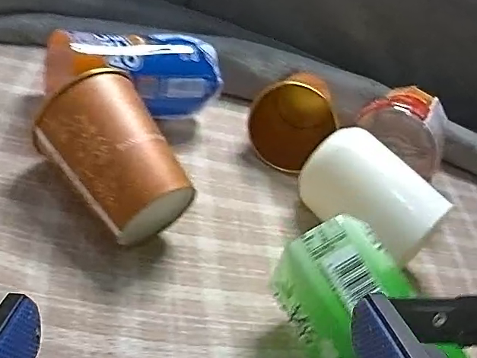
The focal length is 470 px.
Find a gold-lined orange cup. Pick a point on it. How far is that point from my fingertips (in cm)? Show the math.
Where the fingertips would meet: pixel (196, 295), depth ≈ 13.1 cm
Gold-lined orange cup: pixel (93, 129), depth ≈ 24.6 cm
Ahead = object depth - fingertip depth = 24.6 - 13.1 = 11.5 cm
Right of the fingertips ≈ -5.5 cm
Down from the fingertips ≈ -5.8 cm
Distance = sqrt(ahead^2 + right^2 + down^2) = sqrt(11.5^2 + (-5.5)^2 + (-5.8)^2) = 14.0 cm
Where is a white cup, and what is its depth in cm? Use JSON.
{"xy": [355, 177], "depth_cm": 29.9}
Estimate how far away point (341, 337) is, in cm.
19.2
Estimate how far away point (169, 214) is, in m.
0.264
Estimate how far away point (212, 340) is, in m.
0.236
